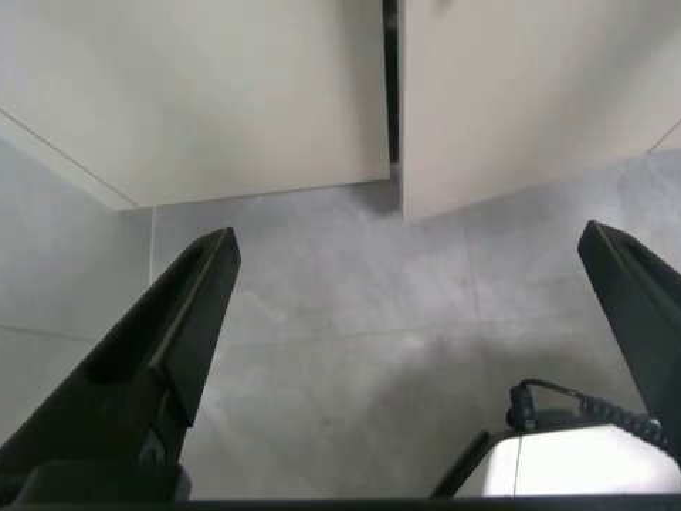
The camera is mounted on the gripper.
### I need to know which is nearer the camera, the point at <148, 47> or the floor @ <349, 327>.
Looks like the point at <148, 47>.

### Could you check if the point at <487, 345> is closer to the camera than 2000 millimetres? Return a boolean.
true

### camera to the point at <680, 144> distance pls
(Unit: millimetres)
Close to 666 millimetres.

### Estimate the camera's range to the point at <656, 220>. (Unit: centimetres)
Maybe 76.5 centimetres.

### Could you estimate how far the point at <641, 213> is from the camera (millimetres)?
About 770 millimetres from the camera.

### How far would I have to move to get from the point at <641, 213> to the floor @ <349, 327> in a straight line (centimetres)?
The distance is about 55.3 centimetres.

